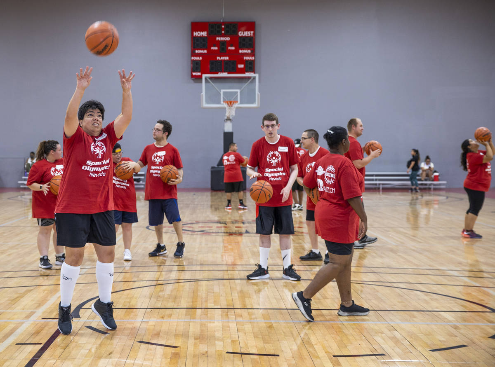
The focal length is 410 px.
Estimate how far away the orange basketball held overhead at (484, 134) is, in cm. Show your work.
Opposite edges: (474, 134), (491, 134)
True size ~ 29.2 cm
Apparent size = 491 - 474 = 17 px
Distance from the camera = focal length * true size / apparent size = 410 * 29.2 / 17 = 704.2 cm
